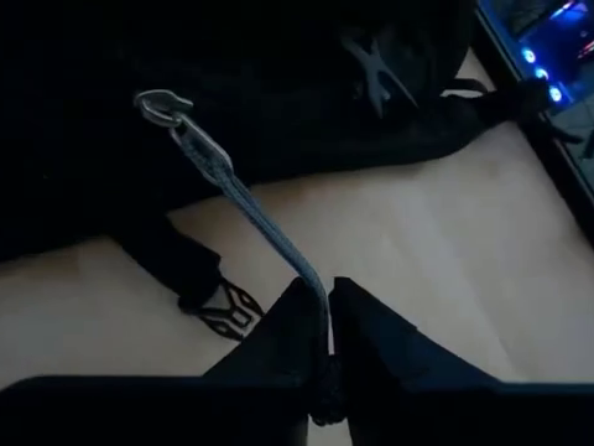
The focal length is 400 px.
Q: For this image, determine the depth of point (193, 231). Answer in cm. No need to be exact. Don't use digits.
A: twenty centimetres
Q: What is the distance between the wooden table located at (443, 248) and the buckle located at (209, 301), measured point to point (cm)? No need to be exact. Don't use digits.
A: seventeen centimetres
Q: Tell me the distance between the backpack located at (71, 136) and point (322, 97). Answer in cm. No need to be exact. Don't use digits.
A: fifteen centimetres
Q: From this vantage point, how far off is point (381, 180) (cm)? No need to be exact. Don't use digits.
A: twenty-seven centimetres
